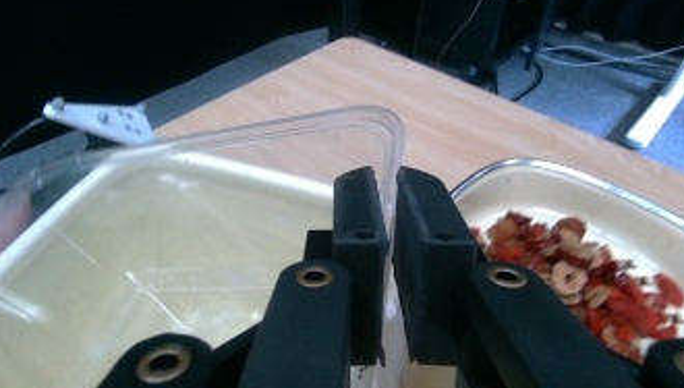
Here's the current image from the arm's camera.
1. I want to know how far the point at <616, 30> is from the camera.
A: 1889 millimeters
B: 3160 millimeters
A
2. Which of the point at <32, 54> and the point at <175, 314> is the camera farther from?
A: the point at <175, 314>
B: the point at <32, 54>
B
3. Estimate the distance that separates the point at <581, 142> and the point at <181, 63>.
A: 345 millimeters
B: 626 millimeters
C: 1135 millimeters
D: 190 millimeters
C
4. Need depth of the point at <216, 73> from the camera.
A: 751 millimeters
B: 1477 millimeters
B
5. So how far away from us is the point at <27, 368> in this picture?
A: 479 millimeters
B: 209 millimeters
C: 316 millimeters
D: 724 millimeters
B
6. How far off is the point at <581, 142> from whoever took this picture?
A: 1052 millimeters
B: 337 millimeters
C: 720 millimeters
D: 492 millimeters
D
